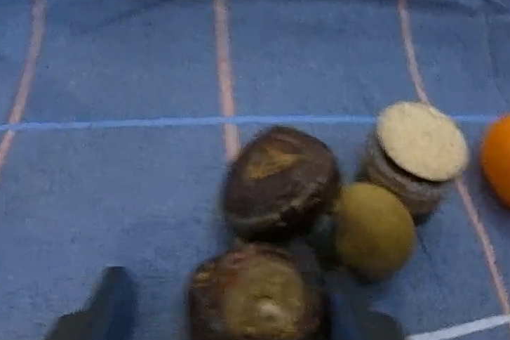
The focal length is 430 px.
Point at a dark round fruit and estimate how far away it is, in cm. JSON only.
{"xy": [255, 313], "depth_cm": 10.2}
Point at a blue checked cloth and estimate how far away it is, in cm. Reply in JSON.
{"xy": [83, 53], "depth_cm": 18.4}
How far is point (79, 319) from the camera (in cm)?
9.2
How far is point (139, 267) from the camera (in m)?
0.128
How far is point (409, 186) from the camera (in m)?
0.123
